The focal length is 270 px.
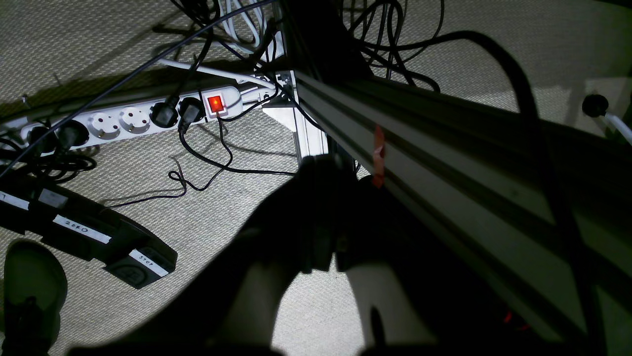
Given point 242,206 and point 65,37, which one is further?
point 242,206

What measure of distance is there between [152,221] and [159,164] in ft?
0.44

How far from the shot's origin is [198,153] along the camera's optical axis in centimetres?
51.8

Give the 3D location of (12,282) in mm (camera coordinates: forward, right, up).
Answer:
(491, -584, -192)

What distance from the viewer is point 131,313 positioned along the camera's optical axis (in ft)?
2.12

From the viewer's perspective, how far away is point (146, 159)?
19.67 inches

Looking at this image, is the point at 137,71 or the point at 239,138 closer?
the point at 137,71

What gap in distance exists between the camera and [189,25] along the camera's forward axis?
0.41 meters

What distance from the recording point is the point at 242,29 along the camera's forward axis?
1.362 ft

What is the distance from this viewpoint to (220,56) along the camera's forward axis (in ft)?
1.39

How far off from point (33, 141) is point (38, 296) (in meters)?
0.35

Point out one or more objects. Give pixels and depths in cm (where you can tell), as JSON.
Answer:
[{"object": "metal frame rail", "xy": [443, 162]}, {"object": "black labelled pedal box", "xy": [99, 237], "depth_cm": 50.7}, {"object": "white power strip", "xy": [134, 116], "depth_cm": 38.8}]

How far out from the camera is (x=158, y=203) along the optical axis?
54.5 centimetres

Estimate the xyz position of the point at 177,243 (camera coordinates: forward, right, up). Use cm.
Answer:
(59.5, -31.9, -13.9)

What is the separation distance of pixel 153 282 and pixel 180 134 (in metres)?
0.40

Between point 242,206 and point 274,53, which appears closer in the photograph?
point 274,53

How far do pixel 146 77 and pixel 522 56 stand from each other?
755mm

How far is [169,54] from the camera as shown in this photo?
40.8cm
